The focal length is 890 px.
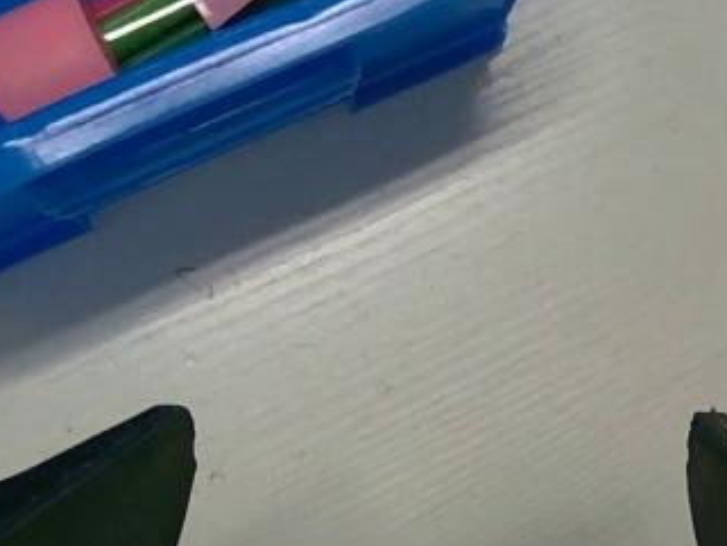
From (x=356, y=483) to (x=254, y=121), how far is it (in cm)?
11.2

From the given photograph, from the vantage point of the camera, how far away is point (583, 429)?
10.37 inches

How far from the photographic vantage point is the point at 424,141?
27.2 cm

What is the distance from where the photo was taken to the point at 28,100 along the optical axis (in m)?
0.224

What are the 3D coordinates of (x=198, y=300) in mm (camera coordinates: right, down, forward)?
(-47, 8, 265)

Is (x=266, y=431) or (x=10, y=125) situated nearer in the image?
(x=10, y=125)

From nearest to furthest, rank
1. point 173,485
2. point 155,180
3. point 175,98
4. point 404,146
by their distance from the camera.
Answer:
point 173,485 < point 175,98 < point 155,180 < point 404,146

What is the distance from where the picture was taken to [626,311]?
0.877ft

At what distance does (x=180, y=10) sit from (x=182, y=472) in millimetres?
124

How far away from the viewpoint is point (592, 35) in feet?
0.906

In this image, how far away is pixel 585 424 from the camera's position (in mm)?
264

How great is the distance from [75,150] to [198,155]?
0.191 ft

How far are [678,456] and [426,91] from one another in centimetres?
13.6

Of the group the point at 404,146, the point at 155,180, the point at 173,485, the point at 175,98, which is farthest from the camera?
the point at 404,146

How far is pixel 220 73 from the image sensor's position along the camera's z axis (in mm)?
186

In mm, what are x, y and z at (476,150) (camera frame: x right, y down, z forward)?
(35, -37, 271)

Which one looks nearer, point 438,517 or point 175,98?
point 175,98

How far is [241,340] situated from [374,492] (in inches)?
2.33

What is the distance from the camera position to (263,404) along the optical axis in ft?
0.862

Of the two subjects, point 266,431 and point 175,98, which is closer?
point 175,98

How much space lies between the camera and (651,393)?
265mm

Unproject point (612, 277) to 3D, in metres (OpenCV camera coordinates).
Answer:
(0.077, 0.001, 0.268)

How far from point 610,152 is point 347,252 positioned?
0.285 ft
